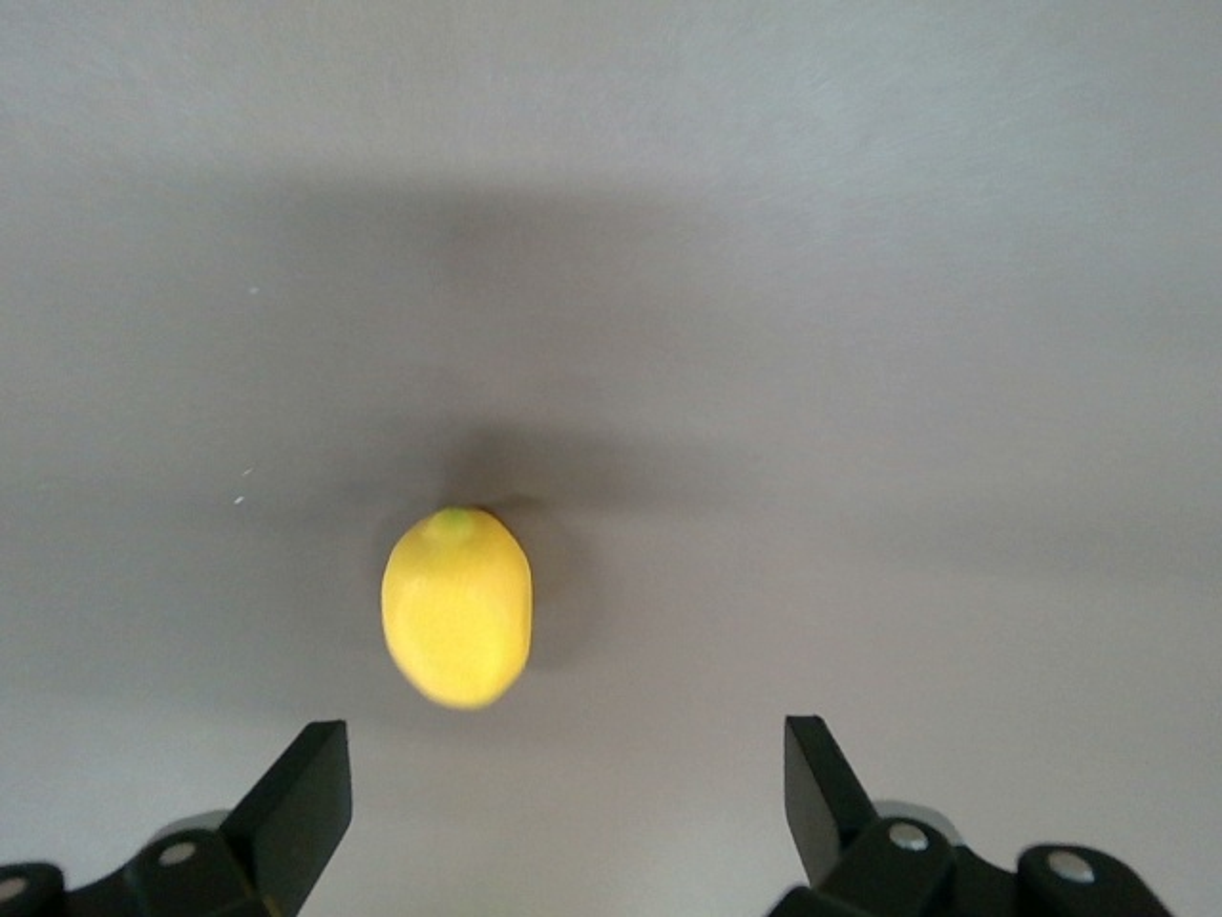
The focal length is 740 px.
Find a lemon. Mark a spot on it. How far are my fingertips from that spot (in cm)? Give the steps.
Where the fingertips would meet: pixel (567, 730), depth ~ 16.4 cm
Lemon: pixel (455, 583), depth ~ 29.9 cm
Ahead = object depth - fingertip depth = 29.9 - 16.4 = 13.5 cm
Right of the fingertips ~ -5.4 cm
Down from the fingertips ~ -1.0 cm
Straight-line distance = sqrt(ahead**2 + right**2 + down**2) = sqrt(13.5**2 + (-5.4)**2 + (-1.0)**2) = 14.6 cm
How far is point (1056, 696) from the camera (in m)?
0.351
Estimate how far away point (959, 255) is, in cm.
28.2
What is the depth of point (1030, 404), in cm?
30.0
